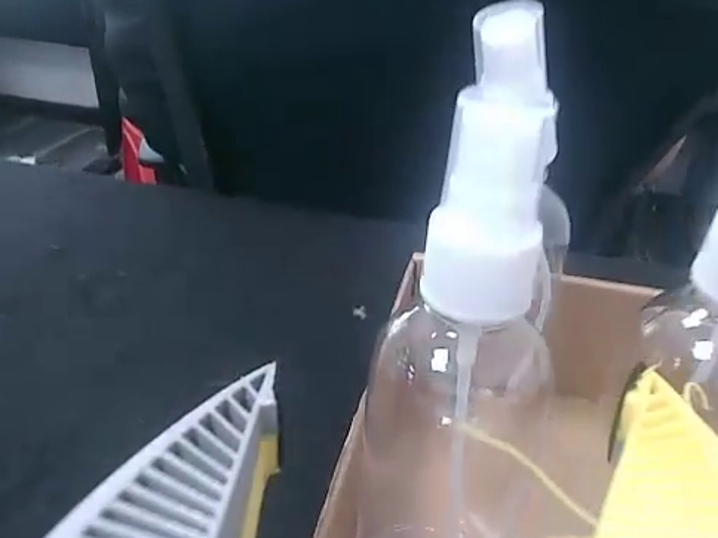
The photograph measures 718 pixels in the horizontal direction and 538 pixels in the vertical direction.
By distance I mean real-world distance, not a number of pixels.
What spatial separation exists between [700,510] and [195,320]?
243 millimetres

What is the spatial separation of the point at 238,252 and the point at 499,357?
8.97 inches

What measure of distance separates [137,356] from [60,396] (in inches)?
1.30

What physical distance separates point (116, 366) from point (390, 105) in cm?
23.8

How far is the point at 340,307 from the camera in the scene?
1.044ft

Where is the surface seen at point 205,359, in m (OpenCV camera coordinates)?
(-0.064, 0.038, 0.280)

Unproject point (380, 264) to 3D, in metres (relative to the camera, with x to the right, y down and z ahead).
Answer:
(0.011, -0.002, 0.354)

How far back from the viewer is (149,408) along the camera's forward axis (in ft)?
0.83

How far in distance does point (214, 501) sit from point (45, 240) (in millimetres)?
296

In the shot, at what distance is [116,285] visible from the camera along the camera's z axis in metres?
0.32

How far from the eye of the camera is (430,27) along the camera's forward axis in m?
0.38

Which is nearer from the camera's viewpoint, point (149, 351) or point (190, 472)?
point (190, 472)

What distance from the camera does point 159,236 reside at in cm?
36.1

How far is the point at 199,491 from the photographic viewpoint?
93 mm

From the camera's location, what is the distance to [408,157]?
44.3 centimetres

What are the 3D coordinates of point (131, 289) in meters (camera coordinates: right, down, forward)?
(-0.107, 0.010, 0.317)

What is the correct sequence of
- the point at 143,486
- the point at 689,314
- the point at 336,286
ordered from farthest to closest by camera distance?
the point at 336,286, the point at 689,314, the point at 143,486

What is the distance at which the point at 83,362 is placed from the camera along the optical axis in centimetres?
27.4

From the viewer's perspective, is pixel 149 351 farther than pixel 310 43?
No

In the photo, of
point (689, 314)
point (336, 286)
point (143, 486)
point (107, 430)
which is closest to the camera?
point (143, 486)

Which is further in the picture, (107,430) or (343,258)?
(343,258)

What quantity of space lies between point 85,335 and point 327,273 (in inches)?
4.60

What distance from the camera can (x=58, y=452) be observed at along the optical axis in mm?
235
